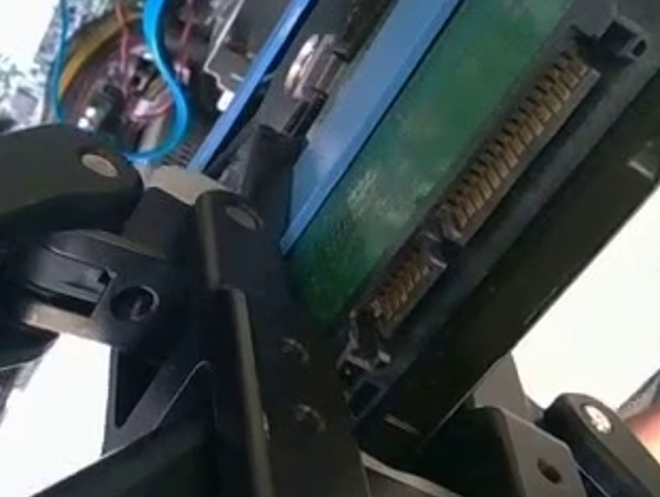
Prompt: Depth order question: does the surface at (168, 408) come after the surface at (576, 406) going away from the camera? Write 1 for yes and 0 for no.
Response: 0

Prompt: Check: the surface at (383, 100) nearer than 200 mm to camera? Write 1 for yes and 0 for no.
Response: 1

Prompt: In this picture, how far from the camera is the surface at (510, 417) (millimetres)?
Response: 105 mm.

Prompt: Is the surface at (518, 468) further away from the camera than the surface at (54, 75)? Write 1 for yes and 0 for no.
Response: 0

Prompt: Find the distance between the surface at (128, 302) and the camera. Use millimetres.
Response: 107 mm.

Prompt: How distant is the surface at (54, 75) from the surface at (128, 302) (millimetres)?
Response: 258 mm.

